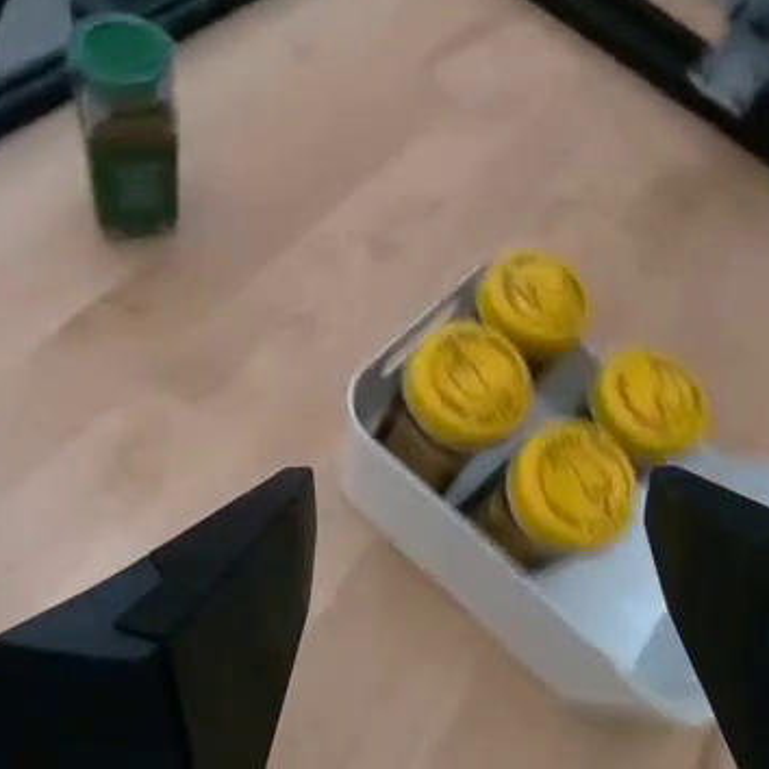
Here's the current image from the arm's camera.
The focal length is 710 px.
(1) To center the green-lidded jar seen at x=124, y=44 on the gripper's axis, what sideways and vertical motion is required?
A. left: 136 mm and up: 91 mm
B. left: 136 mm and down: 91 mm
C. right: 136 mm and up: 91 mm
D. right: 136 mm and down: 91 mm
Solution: A.
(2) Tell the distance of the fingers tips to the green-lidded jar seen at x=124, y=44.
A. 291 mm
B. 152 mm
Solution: A.
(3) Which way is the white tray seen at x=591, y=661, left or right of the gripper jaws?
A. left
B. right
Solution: B.
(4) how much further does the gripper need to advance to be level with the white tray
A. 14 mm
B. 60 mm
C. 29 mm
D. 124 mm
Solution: D.
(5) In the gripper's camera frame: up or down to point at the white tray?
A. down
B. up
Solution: A.
